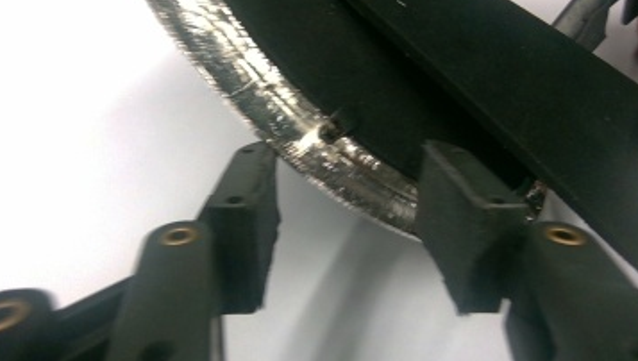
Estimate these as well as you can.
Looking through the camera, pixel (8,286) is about 13 cm away.
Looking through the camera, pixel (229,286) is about 8 cm away.
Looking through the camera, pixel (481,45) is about 12 cm away.
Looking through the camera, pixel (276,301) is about 13 cm away.
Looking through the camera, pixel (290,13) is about 11 cm away.
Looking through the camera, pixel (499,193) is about 8 cm away.
